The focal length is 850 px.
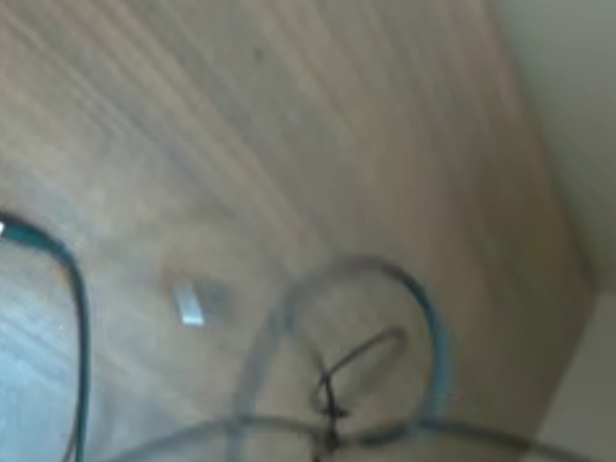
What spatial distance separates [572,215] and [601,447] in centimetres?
28.5

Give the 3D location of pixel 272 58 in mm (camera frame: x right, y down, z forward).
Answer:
(-22, -97, 486)

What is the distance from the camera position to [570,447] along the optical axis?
1.028 metres

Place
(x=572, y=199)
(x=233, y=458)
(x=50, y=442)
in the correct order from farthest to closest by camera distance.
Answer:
(x=572, y=199) → (x=233, y=458) → (x=50, y=442)

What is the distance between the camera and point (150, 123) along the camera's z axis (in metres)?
0.421

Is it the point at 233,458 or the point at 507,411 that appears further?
the point at 507,411

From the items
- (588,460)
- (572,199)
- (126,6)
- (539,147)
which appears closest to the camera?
(126,6)

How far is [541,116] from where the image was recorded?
0.792 metres

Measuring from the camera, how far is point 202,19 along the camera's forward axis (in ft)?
1.428

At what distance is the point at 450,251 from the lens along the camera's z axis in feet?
2.389

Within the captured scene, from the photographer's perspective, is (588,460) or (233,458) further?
(588,460)

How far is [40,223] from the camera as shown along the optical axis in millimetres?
381

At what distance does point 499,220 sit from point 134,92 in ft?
1.500

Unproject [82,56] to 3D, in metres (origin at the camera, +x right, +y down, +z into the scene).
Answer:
(-0.103, -0.079, 0.379)

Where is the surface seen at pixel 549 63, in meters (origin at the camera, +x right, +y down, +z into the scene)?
(0.187, -0.132, 0.720)

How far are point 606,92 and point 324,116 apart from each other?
29.4 centimetres

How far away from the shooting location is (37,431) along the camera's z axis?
409 mm

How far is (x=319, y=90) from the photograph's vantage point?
1.738 ft

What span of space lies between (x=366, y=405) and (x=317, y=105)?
0.871ft

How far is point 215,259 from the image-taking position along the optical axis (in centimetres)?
48.8

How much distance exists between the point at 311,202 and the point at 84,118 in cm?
19.7

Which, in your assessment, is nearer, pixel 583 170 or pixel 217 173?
pixel 217 173

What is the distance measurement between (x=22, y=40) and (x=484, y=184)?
0.475 meters
